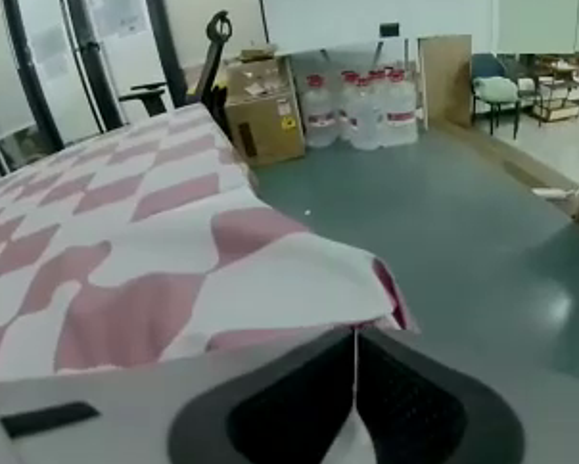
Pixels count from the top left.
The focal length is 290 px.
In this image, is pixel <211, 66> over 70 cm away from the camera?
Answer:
yes
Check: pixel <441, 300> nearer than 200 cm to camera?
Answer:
yes
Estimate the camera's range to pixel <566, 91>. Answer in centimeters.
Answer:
The depth is 227.5 cm.
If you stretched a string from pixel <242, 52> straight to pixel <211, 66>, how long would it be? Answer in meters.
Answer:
0.745 m or so.
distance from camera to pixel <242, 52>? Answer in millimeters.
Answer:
The camera is 2038 mm from pixel <242, 52>.
